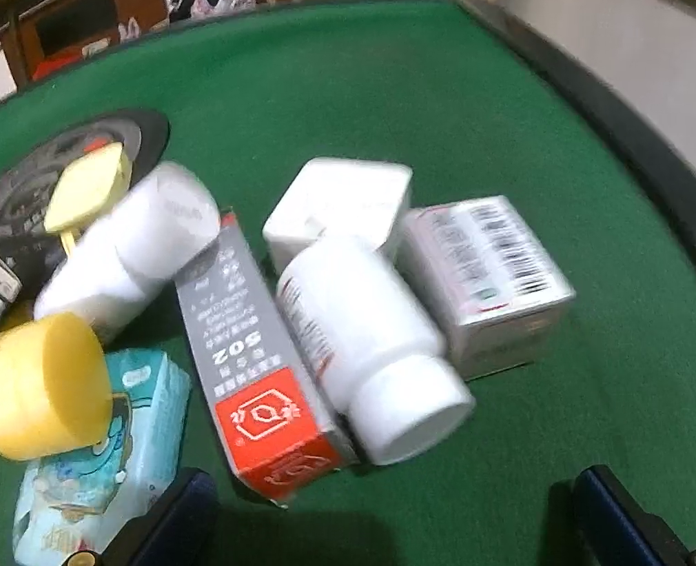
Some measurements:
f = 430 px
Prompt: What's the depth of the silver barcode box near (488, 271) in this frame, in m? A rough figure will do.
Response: The depth is 0.11 metres.

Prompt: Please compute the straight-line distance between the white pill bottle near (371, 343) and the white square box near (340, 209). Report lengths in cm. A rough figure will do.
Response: Somewhere around 6 centimetres.

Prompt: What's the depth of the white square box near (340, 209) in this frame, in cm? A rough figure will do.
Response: 14 centimetres or so.

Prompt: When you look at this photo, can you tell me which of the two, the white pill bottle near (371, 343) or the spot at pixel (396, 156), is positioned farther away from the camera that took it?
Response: The spot at pixel (396, 156) is deeper.

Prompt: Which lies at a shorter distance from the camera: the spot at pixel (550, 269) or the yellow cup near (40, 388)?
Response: The yellow cup near (40, 388) sits closer.

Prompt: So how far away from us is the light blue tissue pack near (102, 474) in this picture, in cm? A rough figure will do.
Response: The light blue tissue pack near (102, 474) sits about 10 centimetres away.

